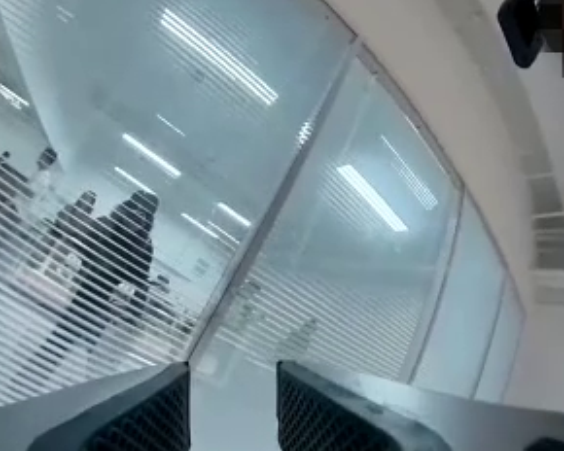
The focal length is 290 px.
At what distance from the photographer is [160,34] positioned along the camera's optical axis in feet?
2.05

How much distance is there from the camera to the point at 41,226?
18.60 inches

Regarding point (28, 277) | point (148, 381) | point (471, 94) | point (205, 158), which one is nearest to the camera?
point (148, 381)

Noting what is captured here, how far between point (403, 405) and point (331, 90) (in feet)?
3.33

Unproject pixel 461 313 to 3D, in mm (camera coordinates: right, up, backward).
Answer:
(988, -475, -1480)

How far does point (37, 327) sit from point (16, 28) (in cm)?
67.9

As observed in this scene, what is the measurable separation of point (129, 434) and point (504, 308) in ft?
8.71

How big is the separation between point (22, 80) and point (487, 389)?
295.9 centimetres

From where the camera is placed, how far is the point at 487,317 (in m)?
1.74

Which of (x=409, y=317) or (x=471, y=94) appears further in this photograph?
(x=471, y=94)

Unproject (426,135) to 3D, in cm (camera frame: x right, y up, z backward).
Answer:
(69.1, 42.1, -131.7)

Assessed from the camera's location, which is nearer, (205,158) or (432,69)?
(205,158)

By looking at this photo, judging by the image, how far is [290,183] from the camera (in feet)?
2.69

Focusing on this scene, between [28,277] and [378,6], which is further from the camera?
[378,6]

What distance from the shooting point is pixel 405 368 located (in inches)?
45.68

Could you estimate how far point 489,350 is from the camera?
180.1cm

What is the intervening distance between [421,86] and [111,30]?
1.31m

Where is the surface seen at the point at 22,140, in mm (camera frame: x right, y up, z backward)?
(-525, 178, -448)

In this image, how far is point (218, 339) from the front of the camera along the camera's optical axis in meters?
0.68

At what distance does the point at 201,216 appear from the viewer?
2.206 ft

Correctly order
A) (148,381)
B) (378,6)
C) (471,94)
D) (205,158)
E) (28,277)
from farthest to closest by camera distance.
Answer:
(471,94) → (378,6) → (205,158) → (28,277) → (148,381)

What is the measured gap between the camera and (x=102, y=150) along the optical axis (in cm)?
54.5

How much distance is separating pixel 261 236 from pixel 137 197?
32.4 cm
